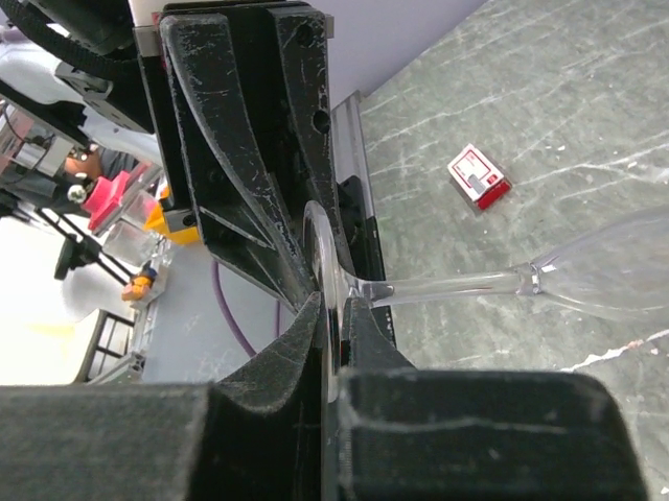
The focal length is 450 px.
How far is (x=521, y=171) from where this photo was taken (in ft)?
1.382

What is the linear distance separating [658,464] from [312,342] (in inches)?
10.55

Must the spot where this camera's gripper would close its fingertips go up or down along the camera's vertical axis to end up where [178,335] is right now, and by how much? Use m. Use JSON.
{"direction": "down", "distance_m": 0.120}

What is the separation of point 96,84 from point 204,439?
0.992ft

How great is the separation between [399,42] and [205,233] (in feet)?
1.838

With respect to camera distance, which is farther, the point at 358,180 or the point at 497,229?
the point at 358,180

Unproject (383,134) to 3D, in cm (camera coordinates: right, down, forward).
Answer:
(6.7, -15.9, 61.6)

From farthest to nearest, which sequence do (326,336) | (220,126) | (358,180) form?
(358,180) → (220,126) → (326,336)

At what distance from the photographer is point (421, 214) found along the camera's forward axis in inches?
19.20

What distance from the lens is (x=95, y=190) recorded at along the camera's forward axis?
4.254 ft

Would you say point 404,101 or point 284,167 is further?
point 404,101

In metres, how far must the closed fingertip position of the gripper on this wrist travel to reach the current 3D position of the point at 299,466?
0.090

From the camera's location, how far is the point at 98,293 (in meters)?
2.689

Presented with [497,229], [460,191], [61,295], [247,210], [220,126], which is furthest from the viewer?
[61,295]

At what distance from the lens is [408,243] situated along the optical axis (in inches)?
18.98

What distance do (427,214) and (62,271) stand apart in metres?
2.680

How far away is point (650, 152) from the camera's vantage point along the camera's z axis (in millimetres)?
340

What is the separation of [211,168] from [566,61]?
0.417 meters

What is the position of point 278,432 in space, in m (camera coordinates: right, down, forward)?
(-0.006, 0.019, 0.048)

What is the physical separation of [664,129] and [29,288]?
290.9 cm

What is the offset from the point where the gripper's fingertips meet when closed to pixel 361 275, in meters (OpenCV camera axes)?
(0.027, 0.009, 0.348)

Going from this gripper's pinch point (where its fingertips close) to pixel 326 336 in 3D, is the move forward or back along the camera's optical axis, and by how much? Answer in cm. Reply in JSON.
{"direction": "back", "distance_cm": 4.5}

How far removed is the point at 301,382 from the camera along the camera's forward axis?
0.077m

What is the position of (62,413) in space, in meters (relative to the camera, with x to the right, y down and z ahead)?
(-0.019, 0.012, 0.033)

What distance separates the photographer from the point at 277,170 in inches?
7.15

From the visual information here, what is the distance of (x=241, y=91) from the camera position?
0.539ft

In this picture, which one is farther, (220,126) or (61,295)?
(61,295)
